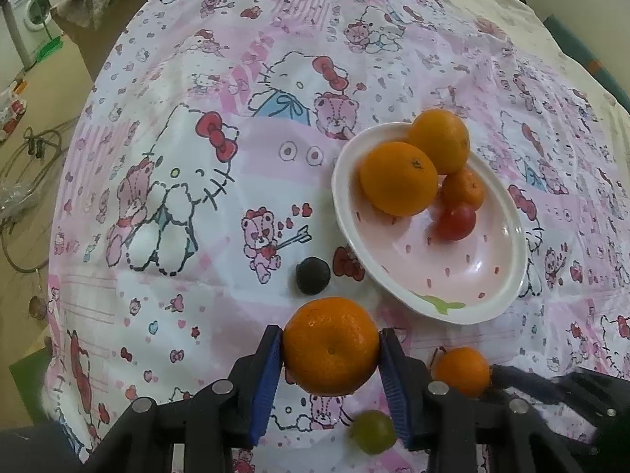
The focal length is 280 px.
Reading the image from its right edge, does the red tomato at pixel x=457, y=221 come later than the orange at pixel x=331, y=346? Return JSON.
Answer: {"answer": "no"}
Rotating the picture 90 degrees counterclockwise, which would sit farther right, the orange at pixel x=331, y=346 or the red tomato at pixel x=457, y=221? Return JSON.
Answer: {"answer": "the orange"}
If a detector's box for the orange at pixel x=331, y=346 landed squarely on the red tomato at pixel x=457, y=221, is the box displaced to the left or right of where it belongs? Return JSON.
Answer: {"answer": "right"}
